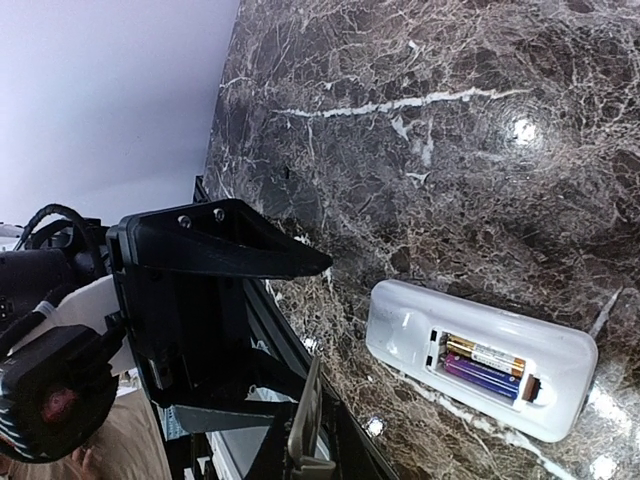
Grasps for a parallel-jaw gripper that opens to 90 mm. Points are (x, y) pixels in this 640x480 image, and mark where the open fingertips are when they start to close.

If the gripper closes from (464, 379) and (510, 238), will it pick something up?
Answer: No

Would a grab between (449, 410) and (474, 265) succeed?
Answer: Yes

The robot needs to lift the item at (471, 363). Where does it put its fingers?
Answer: [[456, 406], [482, 275]]

